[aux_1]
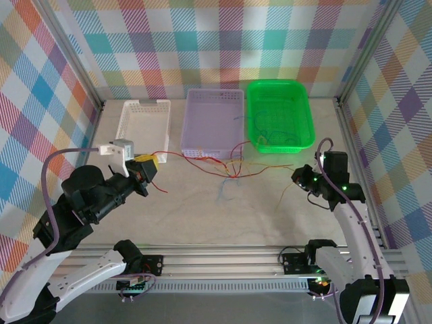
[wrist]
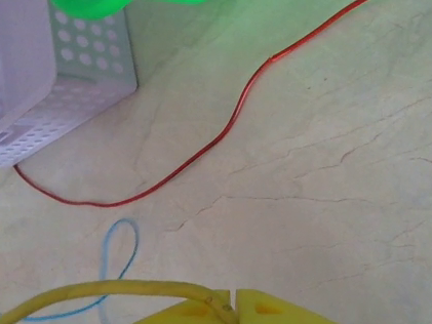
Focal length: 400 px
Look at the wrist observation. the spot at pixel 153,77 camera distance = 33.2 cm
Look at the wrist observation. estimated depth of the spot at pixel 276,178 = 25.9 cm
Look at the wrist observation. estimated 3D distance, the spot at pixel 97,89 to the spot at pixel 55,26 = 5.4 cm
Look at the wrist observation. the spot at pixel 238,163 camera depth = 27.8 cm
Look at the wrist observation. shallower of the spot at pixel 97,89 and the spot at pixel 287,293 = the spot at pixel 287,293
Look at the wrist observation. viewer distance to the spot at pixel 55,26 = 28.2 cm
